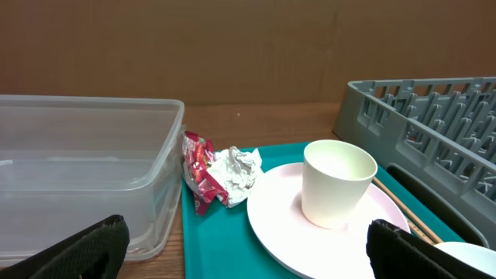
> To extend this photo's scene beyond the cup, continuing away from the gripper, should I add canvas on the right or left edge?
right
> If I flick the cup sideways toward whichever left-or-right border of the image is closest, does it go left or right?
right
